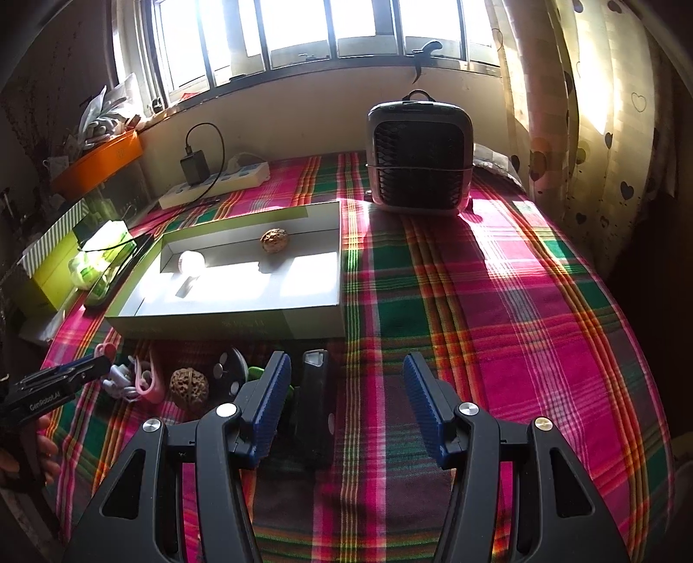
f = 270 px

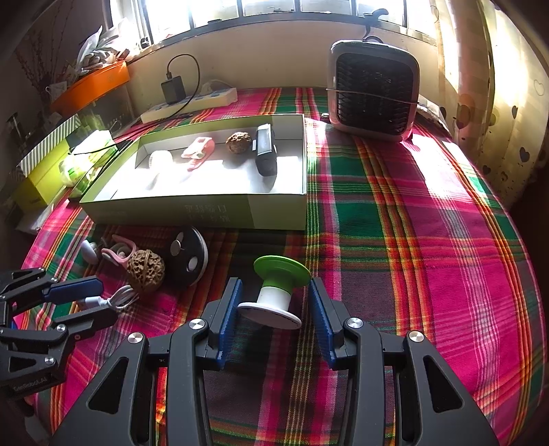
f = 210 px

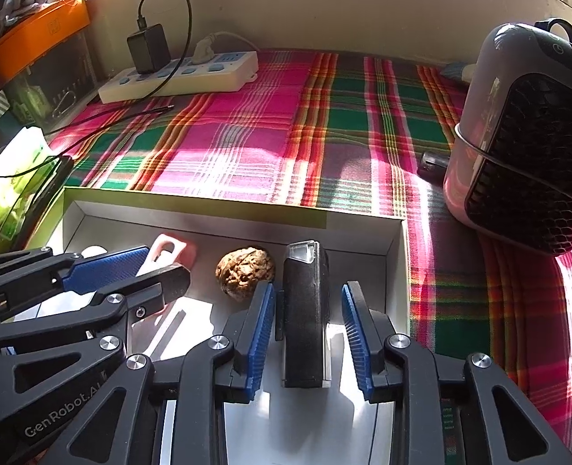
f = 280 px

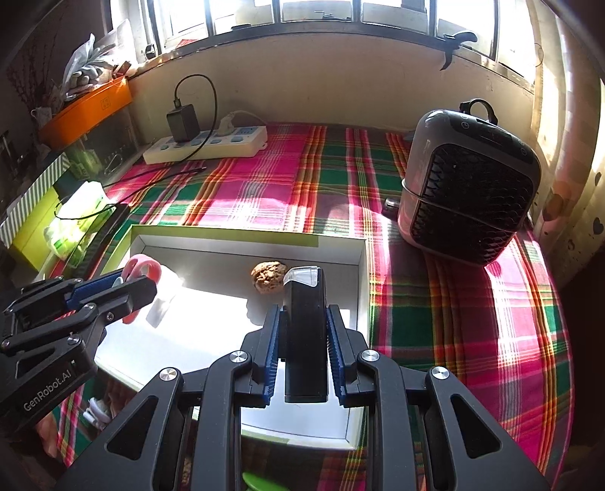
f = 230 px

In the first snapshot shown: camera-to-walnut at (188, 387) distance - 15 cm
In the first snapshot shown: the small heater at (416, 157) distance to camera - 24 cm
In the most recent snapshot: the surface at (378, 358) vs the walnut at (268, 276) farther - the walnut at (268, 276)
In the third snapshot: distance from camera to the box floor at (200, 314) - 14 cm
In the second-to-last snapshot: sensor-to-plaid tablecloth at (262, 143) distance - 22 cm
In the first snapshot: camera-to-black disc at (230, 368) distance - 16 cm
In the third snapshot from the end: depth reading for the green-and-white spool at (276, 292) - 10 cm
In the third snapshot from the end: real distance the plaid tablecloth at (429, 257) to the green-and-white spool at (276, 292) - 12 cm
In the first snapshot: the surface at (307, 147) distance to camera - 52 cm
